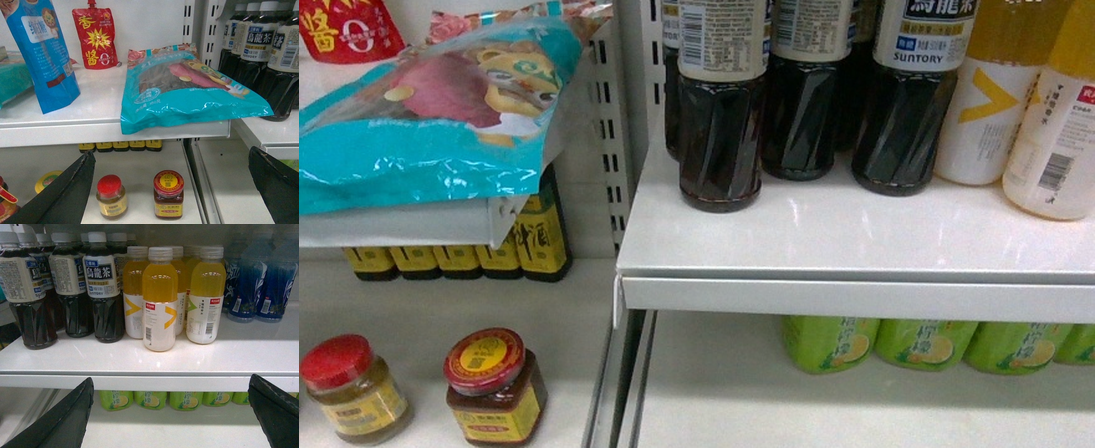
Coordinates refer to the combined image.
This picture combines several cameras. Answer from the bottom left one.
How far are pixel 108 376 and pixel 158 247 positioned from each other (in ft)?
0.74

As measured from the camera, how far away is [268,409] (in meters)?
0.08

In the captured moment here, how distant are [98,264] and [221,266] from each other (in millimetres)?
215

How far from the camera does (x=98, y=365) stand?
13.09 inches

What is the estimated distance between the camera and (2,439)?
47.8 cm

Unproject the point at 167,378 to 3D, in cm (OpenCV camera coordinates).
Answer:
(2.5, 6.4, 31.2)

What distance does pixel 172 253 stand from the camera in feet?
0.97

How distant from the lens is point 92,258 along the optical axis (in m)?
0.31

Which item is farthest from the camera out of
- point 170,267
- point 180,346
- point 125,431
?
point 125,431

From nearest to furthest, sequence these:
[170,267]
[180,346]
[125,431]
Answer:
1. [170,267]
2. [180,346]
3. [125,431]

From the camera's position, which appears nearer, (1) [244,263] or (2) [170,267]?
(2) [170,267]

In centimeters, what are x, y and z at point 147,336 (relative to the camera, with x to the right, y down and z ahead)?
(-1.0, -0.8, 35.3)

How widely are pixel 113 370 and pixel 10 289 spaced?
0.22 meters

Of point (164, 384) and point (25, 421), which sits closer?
point (164, 384)

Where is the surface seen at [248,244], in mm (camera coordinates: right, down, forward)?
(246, -250, 475)

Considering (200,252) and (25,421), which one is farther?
(25,421)

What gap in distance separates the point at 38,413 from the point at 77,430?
602mm

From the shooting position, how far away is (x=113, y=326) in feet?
1.25

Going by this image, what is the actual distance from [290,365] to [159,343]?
0.24 meters

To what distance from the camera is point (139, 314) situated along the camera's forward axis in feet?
1.22

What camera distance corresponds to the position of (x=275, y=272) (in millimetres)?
441

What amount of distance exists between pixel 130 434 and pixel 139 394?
0.11 meters

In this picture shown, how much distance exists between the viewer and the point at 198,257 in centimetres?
34.7
